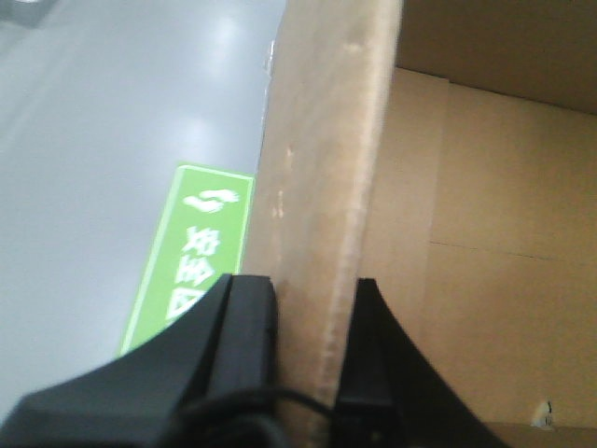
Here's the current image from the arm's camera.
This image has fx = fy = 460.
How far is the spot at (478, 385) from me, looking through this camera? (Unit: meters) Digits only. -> 0.341
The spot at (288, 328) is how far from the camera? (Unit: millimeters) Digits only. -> 91
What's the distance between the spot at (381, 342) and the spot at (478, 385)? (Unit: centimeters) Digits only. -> 30.0
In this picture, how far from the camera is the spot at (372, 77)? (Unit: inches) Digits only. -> 3.4
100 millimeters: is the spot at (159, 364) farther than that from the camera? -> No
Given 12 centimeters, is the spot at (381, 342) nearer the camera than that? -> Yes
